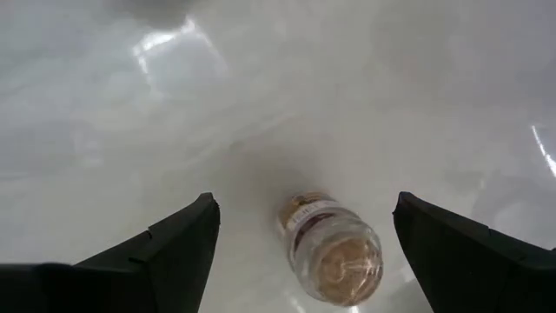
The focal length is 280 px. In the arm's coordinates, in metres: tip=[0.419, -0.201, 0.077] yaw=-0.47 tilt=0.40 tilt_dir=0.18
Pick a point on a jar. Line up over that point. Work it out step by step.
Jar: pixel (334, 248)
Where the gripper would land: (273, 185)
Error right in the image ≈ 0.010 m
Error up in the image ≈ -0.016 m
Image right, in the arm's axes = (cos(yaw), sin(yaw)) = (cos(-0.47), sin(-0.47)) = (0.892, -0.453)
Image up, in the arm's axes = (-sin(yaw), cos(yaw)) = (0.453, 0.892)
Move = error right × image right + error up × image up = 0.010 × (0.892, -0.453) + (-0.016) × (0.453, 0.892) = (0.002, -0.019) m
Goal = tip + move = (0.419, -0.201) + (0.002, -0.019) = (0.421, -0.220) m
Length of the move = √(0.002² + (-0.019)²) = 0.019 m
Lined up already (within 0.02 m)? 0.019 < 0.02, so yes
